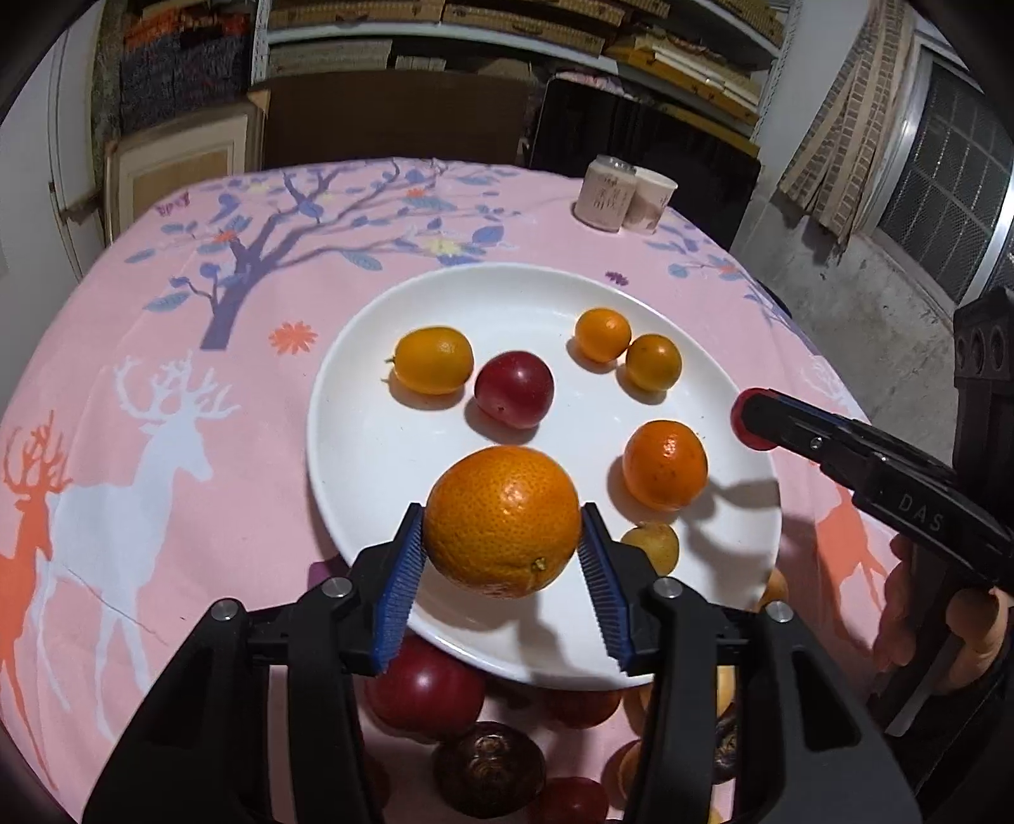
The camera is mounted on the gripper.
Is the yellow speckled fruit at (501, 521) too wide to grasp if the fingers open to 3 in?
Answer:
No
Is the dark round fruit at (515, 381) less than 0.7 in wide from edge to edge?
Answer:
No
Relative to the dark round fruit at (515, 381), is the yellow speckled fruit at (501, 521) up or down in the image?
Answer:
Down
Camera-relative depth: does the yellow speckled fruit at (501, 521) move closer or farther to get to the dark round fruit at (515, 381)?
Answer:
Farther
